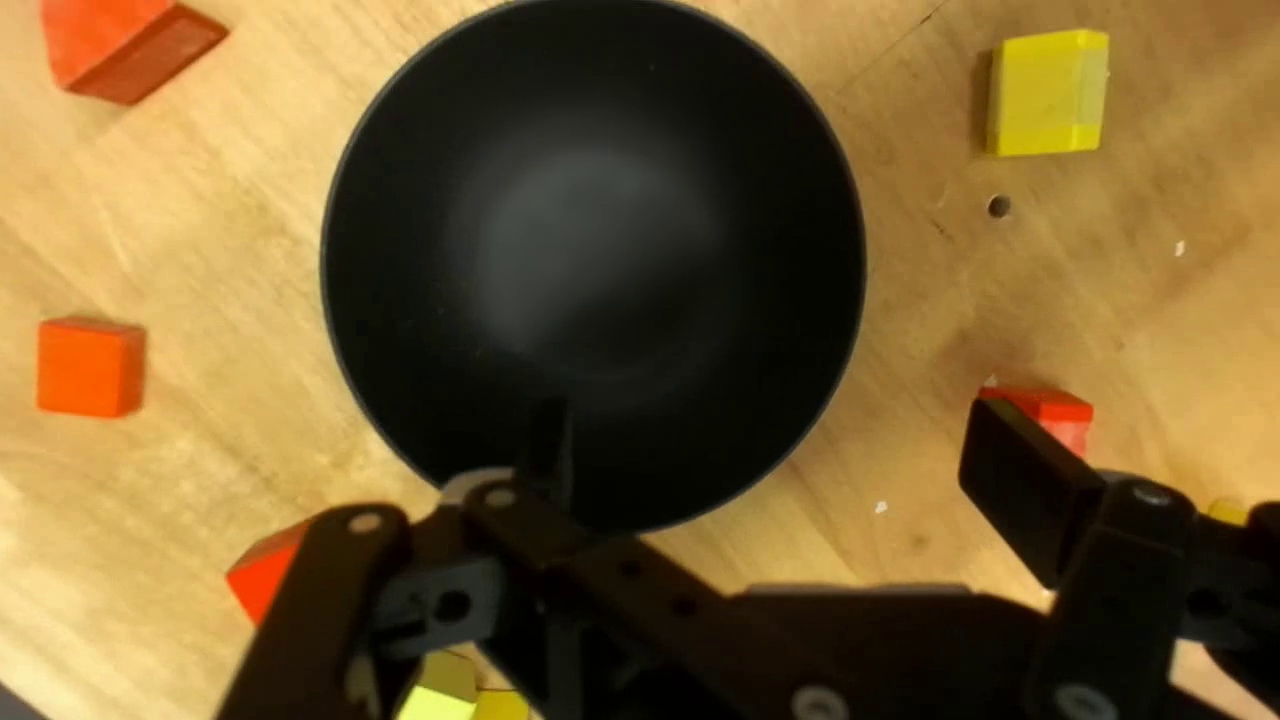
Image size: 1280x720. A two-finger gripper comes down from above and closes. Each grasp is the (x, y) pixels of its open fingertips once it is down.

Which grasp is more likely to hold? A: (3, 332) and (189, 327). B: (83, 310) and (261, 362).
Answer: A

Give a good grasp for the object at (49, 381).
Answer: [[28, 354], [171, 374]]

